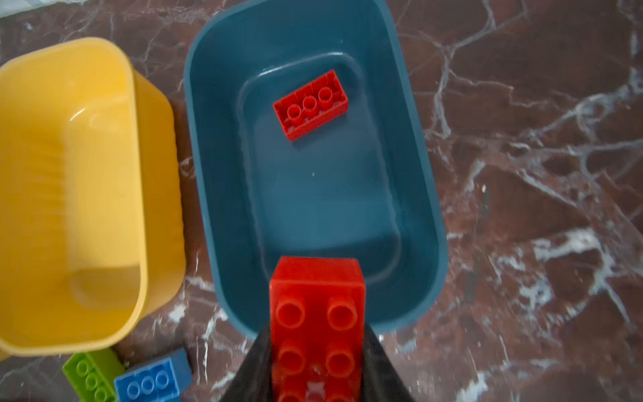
[request] Can you estimate how far the spot at 294,238 is from the spot at 424,55 (centimeters)?
[reply] 21cm
[request] Which is farther from the spot the photo was taken from, the spot at 410,177 or the spot at 424,55?
[reply] The spot at 424,55
[request] what's the real distance the spot at 448,173 to the spot at 299,91
Measure in centimeters.
[reply] 16cm
[request] From this vantage point, how far off is the spot at 294,238 (centimeters)?
[reply] 22cm
